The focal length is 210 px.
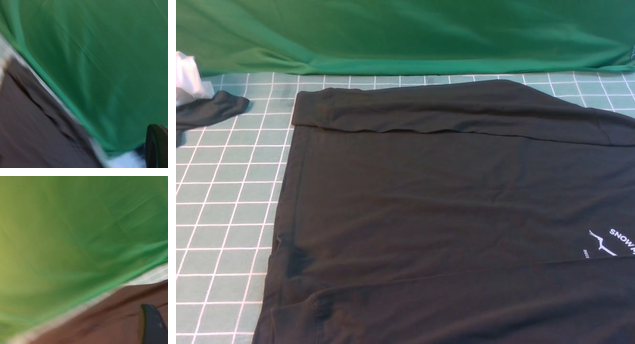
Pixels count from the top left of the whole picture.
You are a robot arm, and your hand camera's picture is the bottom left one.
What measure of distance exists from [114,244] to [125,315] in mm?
230

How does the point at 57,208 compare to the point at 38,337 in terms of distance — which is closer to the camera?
the point at 57,208

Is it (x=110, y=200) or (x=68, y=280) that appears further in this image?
(x=68, y=280)

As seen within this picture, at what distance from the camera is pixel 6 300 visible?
800mm

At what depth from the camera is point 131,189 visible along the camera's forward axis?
1.943ft

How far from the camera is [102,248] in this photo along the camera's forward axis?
0.677 meters

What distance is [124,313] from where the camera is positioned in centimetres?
56.0

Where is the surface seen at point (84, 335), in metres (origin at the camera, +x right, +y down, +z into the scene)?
(0.000, 0.218, 0.606)

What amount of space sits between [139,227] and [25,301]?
0.487 meters

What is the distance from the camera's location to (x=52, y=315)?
0.799 m

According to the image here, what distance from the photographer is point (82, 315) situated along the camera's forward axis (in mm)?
667

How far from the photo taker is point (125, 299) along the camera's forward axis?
58.4 centimetres

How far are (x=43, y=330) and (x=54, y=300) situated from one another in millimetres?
112

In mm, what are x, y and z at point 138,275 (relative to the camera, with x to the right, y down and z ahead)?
(181, 53, 697)

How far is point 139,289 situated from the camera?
0.582 metres

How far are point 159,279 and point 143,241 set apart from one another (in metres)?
0.131
